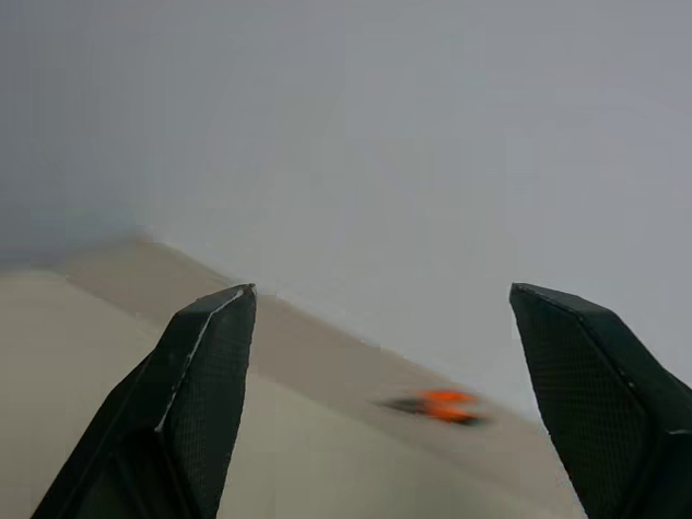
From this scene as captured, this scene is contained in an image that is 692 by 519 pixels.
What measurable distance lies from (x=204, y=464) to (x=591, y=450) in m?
0.063

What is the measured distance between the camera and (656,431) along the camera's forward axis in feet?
0.188

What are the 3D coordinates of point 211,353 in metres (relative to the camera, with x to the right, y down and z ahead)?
(-0.023, 0.016, 0.074)

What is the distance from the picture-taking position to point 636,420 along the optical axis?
6.0 cm

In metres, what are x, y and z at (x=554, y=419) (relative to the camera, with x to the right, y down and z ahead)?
(0.040, 0.031, 0.082)

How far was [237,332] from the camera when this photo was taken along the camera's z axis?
91mm

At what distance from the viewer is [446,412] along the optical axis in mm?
555

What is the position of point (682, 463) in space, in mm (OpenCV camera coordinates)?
(44, 27, 56)

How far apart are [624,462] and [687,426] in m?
0.011

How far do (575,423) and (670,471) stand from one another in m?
0.018

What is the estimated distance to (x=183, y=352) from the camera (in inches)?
2.63

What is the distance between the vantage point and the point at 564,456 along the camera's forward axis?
78 millimetres

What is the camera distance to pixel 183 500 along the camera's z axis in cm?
6.3

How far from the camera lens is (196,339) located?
0.228 feet

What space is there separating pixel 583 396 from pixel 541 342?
0.057ft

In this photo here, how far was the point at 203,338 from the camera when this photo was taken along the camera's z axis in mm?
72
